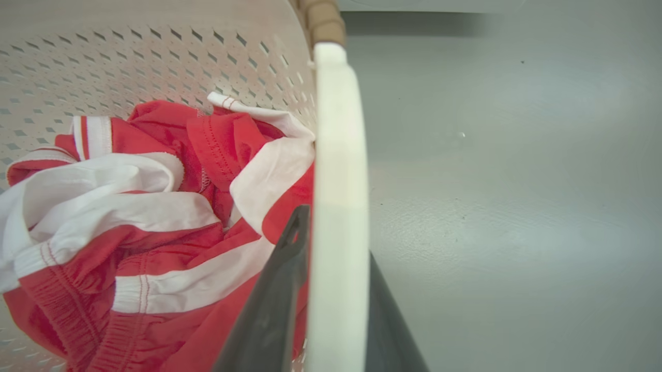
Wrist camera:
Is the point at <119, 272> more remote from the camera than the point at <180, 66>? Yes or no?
No.

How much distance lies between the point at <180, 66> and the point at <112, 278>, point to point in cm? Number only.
15.2

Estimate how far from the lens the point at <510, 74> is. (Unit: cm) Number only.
19.8

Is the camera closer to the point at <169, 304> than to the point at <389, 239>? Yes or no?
Yes.

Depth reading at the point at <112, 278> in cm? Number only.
15.4

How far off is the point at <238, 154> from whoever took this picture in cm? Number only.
17.4

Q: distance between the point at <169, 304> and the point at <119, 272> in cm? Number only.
3.7

